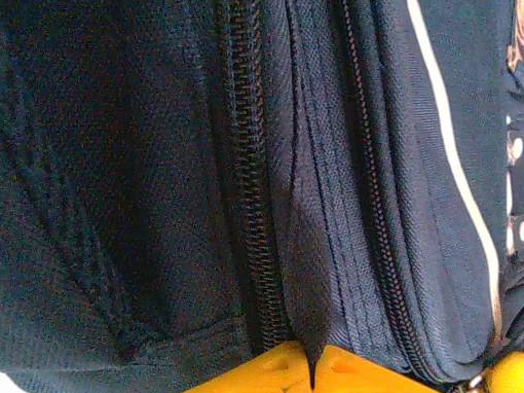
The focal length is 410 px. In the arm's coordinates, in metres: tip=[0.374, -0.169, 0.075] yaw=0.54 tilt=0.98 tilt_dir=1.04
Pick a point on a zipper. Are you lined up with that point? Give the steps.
Zipper: at (252, 198)
Spot straight below the gripper: (309, 367)
Error right in the image ~ -0.013 m
Error up in the image ~ 0.039 m
Image right, in the arm's axes = (cos(yaw), sin(yaw)) = (cos(0.54), sin(0.54)) = (0.858, 0.514)
Image up, in the arm's axes = (-sin(yaw), cos(yaw)) = (-0.514, 0.858)
Move = error right * image right + error up * image up = -0.013 * (0.858, 0.514) + 0.039 * (-0.514, 0.858) = (-0.031, 0.027) m
New position = tip + move = (0.374, -0.169) + (-0.031, 0.027) = (0.343, -0.142) m
Distance to move = sqrt((-0.031)**2 + 0.027**2) = 0.041 m
Lined up (within 0.02 m)? 0.041 >= 0.02, so no
